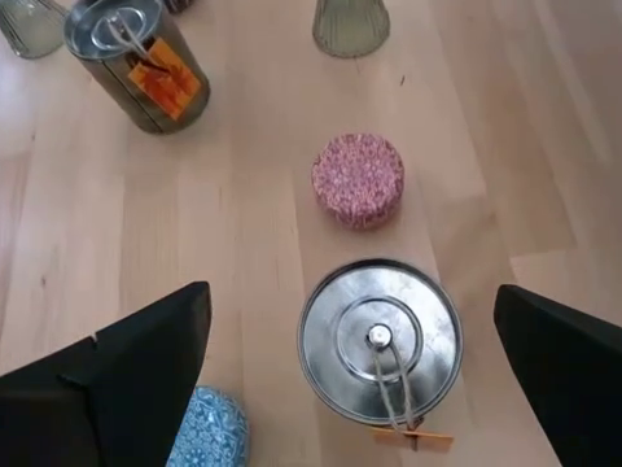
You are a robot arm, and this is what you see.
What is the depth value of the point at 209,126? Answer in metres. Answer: 0.361 metres.
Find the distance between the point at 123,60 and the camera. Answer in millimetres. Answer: 286 millimetres.
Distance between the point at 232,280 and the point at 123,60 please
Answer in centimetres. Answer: 16.9 centimetres.
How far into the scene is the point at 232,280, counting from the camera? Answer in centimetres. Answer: 30.7 centimetres.
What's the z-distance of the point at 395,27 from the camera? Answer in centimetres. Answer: 36.8 centimetres.
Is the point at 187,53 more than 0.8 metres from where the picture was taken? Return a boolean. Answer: False
